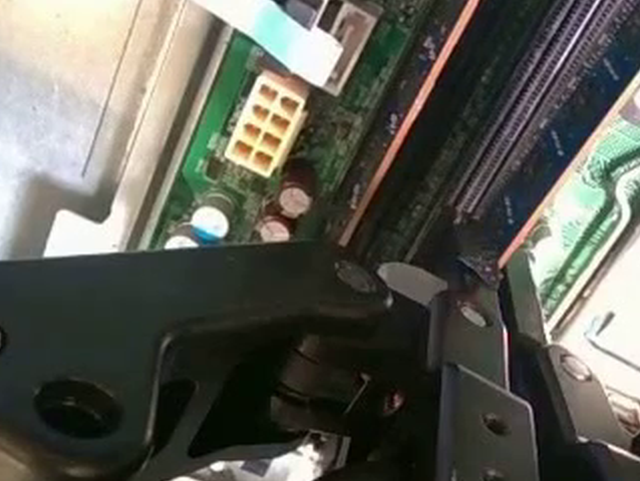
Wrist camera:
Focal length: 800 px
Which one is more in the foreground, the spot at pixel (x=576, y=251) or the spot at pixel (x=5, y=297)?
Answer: The spot at pixel (x=5, y=297).
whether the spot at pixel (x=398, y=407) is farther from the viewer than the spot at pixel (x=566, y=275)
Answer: No.
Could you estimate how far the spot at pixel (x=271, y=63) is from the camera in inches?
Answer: Roughly 6.2 inches.
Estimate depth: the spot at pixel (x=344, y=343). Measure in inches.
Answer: Roughly 4.2 inches.
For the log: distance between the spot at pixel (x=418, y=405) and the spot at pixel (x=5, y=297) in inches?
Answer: Roughly 1.9 inches.
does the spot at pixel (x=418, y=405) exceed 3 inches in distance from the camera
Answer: Yes.
